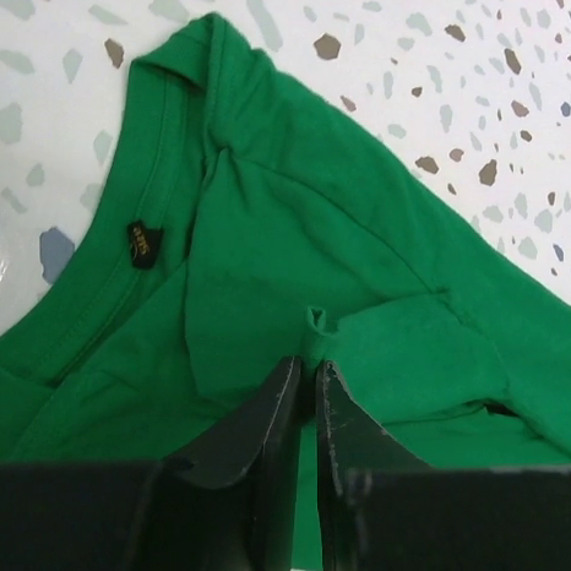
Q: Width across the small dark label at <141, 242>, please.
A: 1.2 centimetres
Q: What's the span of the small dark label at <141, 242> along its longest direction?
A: 1.7 centimetres
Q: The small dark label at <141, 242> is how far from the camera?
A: 19.3 centimetres
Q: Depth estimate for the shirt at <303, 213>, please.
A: 22.9 centimetres
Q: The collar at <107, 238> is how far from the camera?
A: 19.2 centimetres
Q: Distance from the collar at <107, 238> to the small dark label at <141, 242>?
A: 1.4 centimetres
